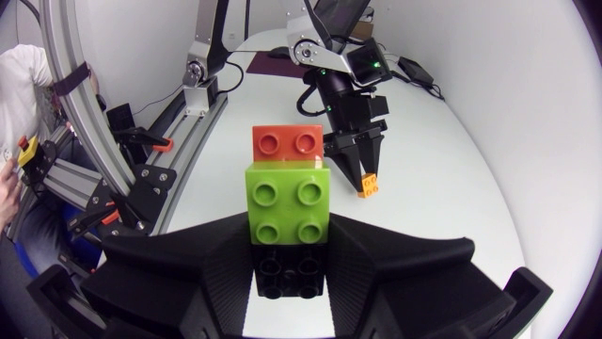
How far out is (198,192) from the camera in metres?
0.341

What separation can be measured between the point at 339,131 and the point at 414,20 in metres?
1.361

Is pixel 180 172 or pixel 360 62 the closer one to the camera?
pixel 360 62

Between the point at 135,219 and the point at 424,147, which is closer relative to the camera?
the point at 135,219

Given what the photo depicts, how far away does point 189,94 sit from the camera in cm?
41.0

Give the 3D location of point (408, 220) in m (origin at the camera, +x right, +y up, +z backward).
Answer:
(0.220, -0.118, -0.352)

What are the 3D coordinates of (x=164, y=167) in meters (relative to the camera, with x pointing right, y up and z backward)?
(-0.220, -0.015, -0.319)

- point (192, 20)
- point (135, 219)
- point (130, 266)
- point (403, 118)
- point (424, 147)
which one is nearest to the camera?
point (130, 266)

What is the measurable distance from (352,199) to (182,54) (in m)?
1.947

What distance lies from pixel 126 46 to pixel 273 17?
6.536 feet

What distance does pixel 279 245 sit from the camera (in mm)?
87

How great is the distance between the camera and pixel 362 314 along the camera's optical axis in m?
0.044

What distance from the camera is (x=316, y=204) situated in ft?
0.273

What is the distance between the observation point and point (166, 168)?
31.8 cm

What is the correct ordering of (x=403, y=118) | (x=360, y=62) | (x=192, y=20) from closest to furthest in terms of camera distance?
(x=360, y=62)
(x=403, y=118)
(x=192, y=20)

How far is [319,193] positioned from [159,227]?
285 mm

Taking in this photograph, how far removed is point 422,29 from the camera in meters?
0.956

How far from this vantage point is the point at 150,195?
0.811 feet

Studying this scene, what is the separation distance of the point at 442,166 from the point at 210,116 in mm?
596

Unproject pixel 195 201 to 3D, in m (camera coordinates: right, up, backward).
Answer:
(-0.163, -0.073, -0.327)

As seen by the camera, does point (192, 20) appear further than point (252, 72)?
Yes

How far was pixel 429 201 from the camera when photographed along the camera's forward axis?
15.36 inches

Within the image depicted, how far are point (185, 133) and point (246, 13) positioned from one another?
265.8 centimetres
